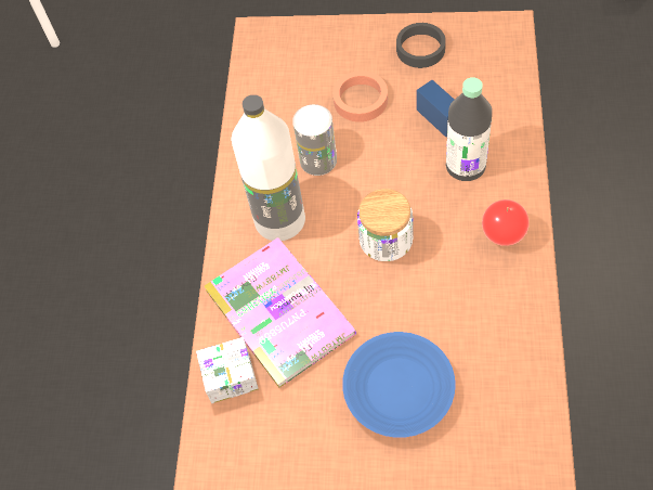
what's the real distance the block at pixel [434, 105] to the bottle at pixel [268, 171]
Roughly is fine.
Estimated: 0.4 m.

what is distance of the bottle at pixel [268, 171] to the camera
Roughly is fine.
Depth: 1.4 m.

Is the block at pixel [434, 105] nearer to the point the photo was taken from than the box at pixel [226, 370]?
no

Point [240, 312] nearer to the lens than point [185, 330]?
yes

